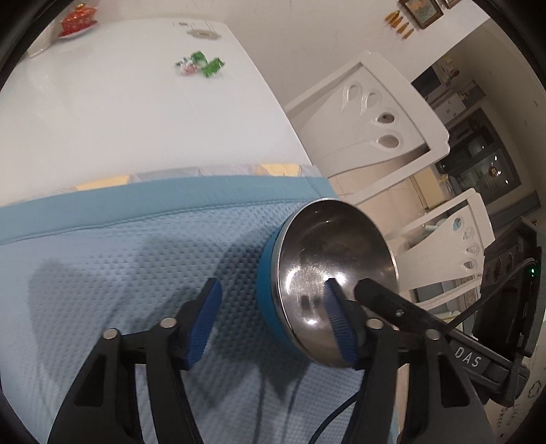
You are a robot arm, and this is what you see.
Tell me how far into the scene the spot at (x=192, y=260) sits, measured from the camera.
A. 0.236 m
B. 0.058 m
C. 0.148 m
D. 0.092 m
Answer: C. 0.148 m
Find which of the spot at (x=345, y=398) and the spot at (x=440, y=178) lies farther from the camera.
A. the spot at (x=345, y=398)
B. the spot at (x=440, y=178)
Answer: B. the spot at (x=440, y=178)
Which is further off, the spot at (x=374, y=117) or the spot at (x=167, y=262)?
A. the spot at (x=374, y=117)
B. the spot at (x=167, y=262)
Answer: A. the spot at (x=374, y=117)
Looking at this photo, what's the depth of the spot at (x=293, y=406)?
A. 0.056 m
B. 0.036 m
C. 0.135 m
D. 0.087 m
Answer: C. 0.135 m
Work out how far the spot at (x=334, y=85) is from the camera's viewpoint.
A. 0.225 m
B. 1.020 m
C. 0.479 m
D. 2.172 m
Answer: C. 0.479 m
Roughly how far is the spot at (x=440, y=178) from the spot at (x=345, y=398) in the actual scene?
A. 2.147 m
B. 8.304 m
C. 3.370 m
D. 5.290 m
Answer: C. 3.370 m
If you stretched a string from the spot at (x=192, y=260) straight to the spot at (x=374, y=117), how long would it be?
A. 0.511 m
B. 1.416 m
C. 0.851 m
Answer: A. 0.511 m
